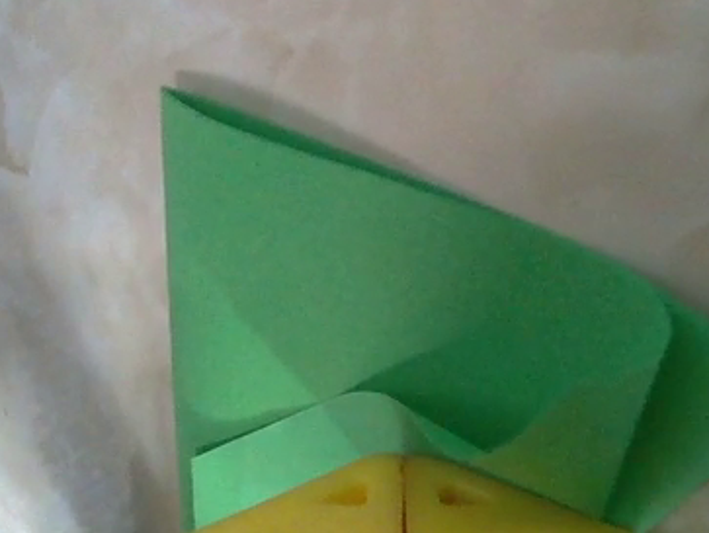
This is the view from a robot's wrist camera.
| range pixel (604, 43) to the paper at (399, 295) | 3.7 cm |
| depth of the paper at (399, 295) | 8.8 cm |
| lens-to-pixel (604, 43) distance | 6.2 cm |
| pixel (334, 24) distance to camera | 8.5 cm |
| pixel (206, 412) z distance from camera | 12.8 cm |
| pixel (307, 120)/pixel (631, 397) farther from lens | Pixel (307, 120) |
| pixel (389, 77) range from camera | 8.2 cm |
